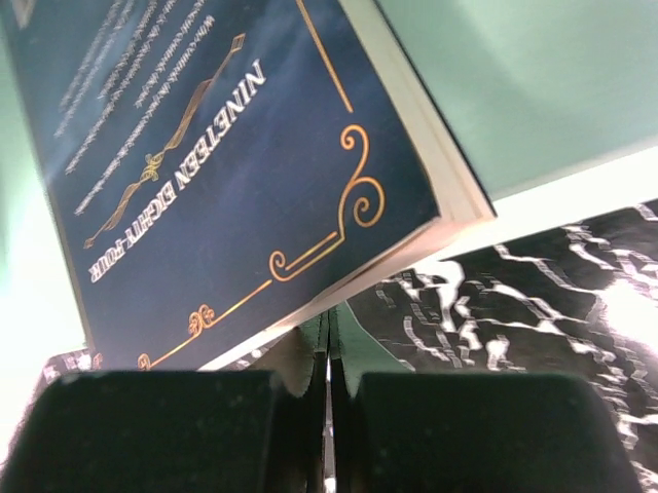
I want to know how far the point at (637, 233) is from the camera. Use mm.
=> 220 mm
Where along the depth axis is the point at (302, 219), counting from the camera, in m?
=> 0.096 m
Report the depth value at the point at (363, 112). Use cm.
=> 8.5 cm
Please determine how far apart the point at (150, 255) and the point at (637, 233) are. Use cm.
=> 24.5 cm
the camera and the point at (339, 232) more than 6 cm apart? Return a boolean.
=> true
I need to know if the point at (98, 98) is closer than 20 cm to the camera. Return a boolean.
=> true
